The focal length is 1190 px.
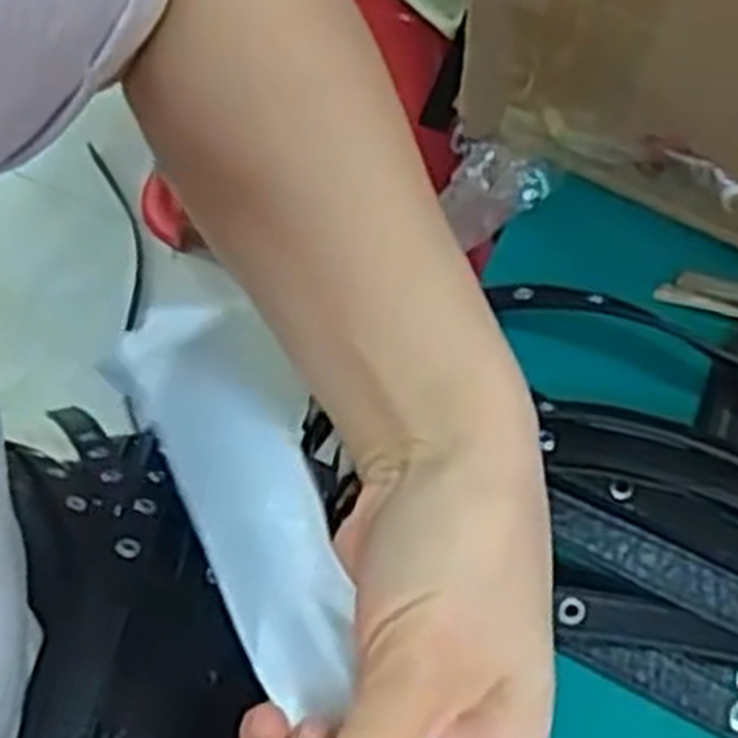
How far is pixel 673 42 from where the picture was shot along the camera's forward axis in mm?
449

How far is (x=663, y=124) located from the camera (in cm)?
48.4

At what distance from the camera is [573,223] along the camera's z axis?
1.764 feet

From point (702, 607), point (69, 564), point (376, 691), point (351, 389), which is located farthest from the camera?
point (69, 564)

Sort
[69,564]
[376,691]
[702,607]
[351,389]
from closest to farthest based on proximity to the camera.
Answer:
1. [376,691]
2. [351,389]
3. [702,607]
4. [69,564]

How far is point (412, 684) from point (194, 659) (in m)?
0.23

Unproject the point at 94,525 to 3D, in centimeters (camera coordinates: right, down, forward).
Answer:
(-12.1, 6.9, 52.4)

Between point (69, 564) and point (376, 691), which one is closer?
point (376, 691)

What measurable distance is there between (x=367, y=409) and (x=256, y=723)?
9.0cm

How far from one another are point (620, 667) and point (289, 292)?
0.662 feet

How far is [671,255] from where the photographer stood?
53.1 centimetres

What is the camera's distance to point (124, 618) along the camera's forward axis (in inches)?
19.05

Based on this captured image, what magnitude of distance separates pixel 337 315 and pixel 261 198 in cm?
4.4

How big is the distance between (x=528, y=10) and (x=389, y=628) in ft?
0.91

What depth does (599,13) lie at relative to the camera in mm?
447

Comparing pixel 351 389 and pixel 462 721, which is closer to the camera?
pixel 462 721

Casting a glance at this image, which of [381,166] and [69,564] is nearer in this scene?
[381,166]

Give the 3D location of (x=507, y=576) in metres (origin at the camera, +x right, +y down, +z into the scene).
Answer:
(0.034, 0.051, 0.292)

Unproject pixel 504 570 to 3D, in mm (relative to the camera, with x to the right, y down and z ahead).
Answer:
(33, 50, 293)

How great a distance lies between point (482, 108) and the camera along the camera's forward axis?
535mm

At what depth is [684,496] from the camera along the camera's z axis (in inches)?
17.72

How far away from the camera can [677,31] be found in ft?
1.46

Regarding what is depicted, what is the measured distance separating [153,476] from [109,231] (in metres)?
0.81
